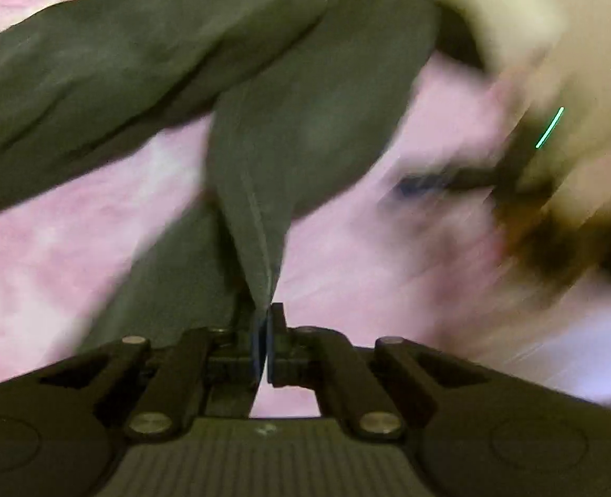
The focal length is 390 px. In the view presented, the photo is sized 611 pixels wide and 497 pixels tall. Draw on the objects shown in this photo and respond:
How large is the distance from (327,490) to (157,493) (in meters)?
0.02

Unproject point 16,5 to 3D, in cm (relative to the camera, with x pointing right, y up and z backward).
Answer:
(-28.2, 23.6, -24.6)

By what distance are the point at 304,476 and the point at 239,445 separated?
12 millimetres

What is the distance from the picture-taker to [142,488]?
0.138ft

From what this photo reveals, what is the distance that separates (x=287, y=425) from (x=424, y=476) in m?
0.02

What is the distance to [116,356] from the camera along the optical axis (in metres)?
0.08

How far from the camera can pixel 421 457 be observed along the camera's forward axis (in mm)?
51

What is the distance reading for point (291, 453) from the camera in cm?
5.3

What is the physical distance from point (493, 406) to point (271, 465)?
0.131 feet

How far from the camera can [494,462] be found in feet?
0.15

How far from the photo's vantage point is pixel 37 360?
0.677 feet

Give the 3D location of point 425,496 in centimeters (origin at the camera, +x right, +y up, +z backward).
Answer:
(1.7, -3.3, -4.3)

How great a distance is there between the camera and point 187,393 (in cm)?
6.8

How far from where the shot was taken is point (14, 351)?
0.648ft

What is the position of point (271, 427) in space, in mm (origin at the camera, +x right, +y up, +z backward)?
(-5, -30, -59)

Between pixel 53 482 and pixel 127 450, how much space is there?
0.046ft

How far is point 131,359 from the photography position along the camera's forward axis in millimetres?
81
